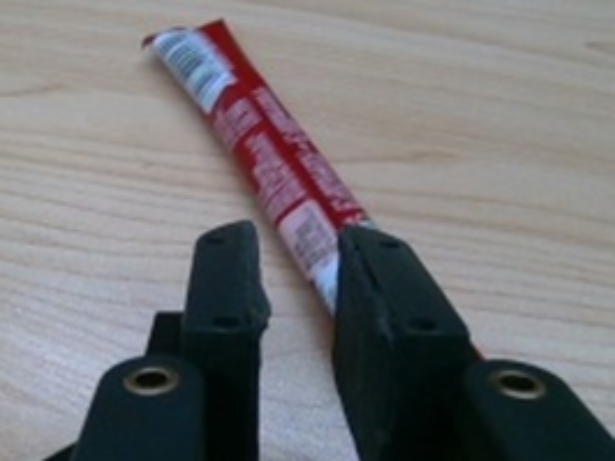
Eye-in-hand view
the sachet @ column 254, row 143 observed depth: 16.1 centimeters
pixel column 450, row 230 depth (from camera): 16.8 centimeters
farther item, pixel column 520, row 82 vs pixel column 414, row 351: pixel column 520, row 82
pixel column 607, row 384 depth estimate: 14.5 centimeters
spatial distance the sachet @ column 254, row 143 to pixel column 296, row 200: 2.5 centimeters
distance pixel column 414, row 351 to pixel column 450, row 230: 9.4 centimeters
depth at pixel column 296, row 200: 14.3 centimeters
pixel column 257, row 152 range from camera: 15.9 centimeters
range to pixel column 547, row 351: 14.9 centimeters
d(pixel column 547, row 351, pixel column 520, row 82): 9.3 centimeters
